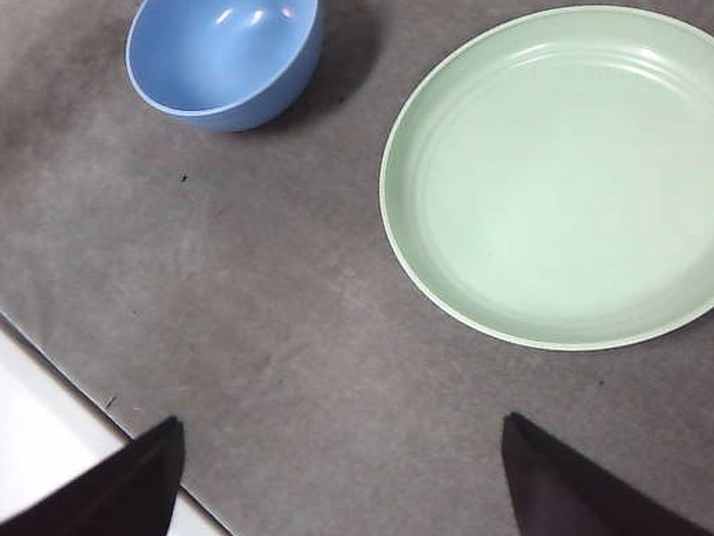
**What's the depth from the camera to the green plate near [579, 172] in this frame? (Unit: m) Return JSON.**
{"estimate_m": 0.353}

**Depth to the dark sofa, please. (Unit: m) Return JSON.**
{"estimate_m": null}

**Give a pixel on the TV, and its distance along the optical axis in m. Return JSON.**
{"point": null, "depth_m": null}

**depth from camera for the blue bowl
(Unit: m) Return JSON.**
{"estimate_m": 0.463}

